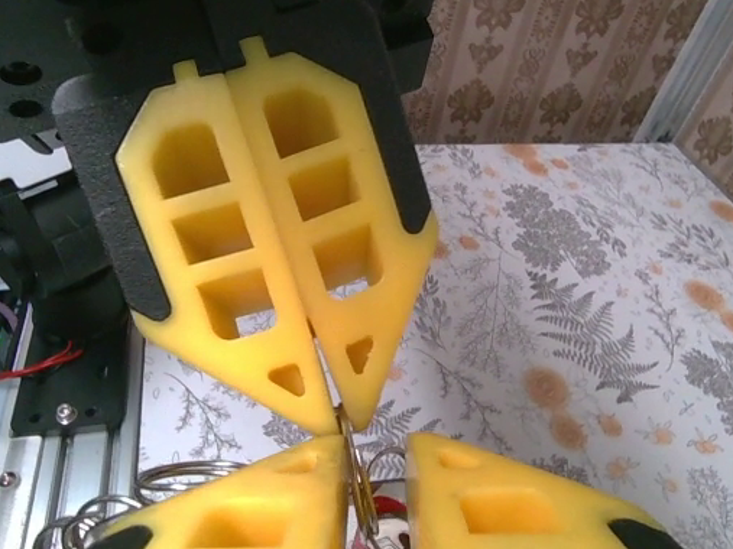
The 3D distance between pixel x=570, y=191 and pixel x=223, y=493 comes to 67.5 cm.
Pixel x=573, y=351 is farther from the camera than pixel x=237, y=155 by 42.2 cm.
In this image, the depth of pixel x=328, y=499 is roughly 7.1 cm.
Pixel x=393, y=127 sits 9.1 cm from the camera.
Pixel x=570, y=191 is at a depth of 68.0 cm.
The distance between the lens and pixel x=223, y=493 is 7.3 cm.
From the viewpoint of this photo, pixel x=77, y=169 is 8.5 cm away.
